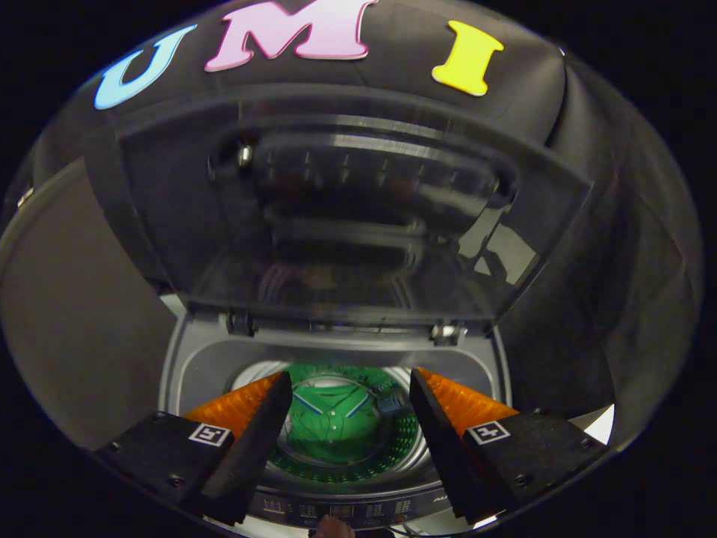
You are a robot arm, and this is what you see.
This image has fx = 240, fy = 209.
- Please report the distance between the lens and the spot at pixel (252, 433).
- 7.3 centimeters
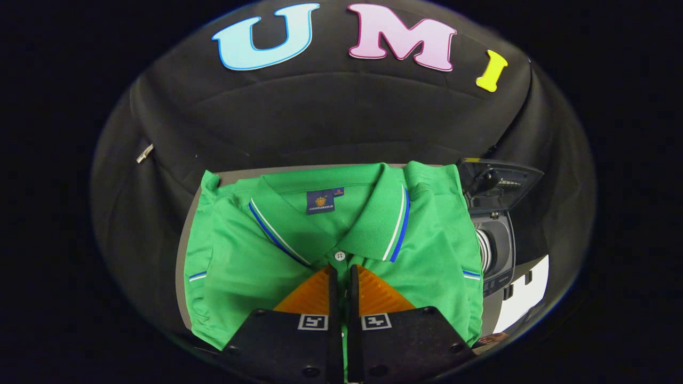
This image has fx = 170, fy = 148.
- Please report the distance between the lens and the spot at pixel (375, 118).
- 58.5 centimeters
